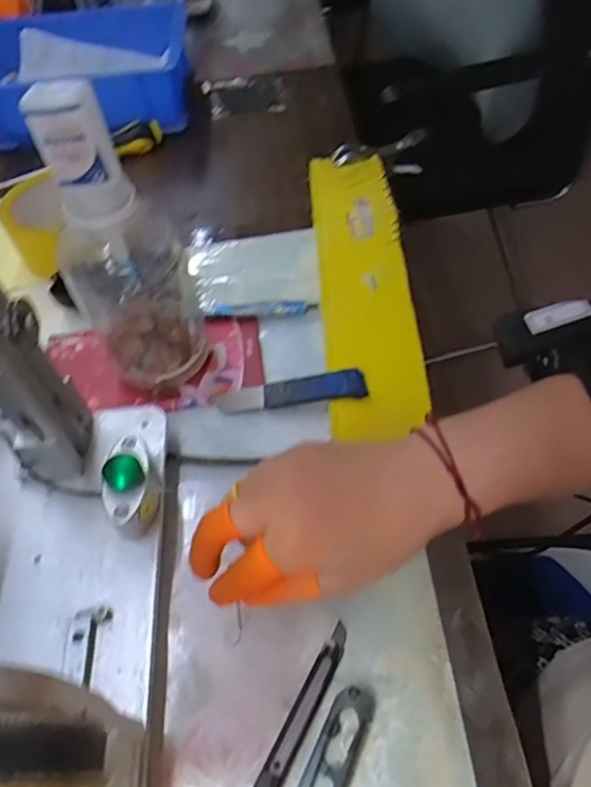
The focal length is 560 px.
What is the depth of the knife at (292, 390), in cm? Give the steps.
Edges: (216, 401), (365, 383)
Physical span across the line of sight ~ 10.6 cm
Span in the image = sqrt((365 - 216)**2 + (401 - 383)**2) = 150 px
Depth = focal length * physical span / span in the image = 560 * 10.6 / 150 = 39.6 cm
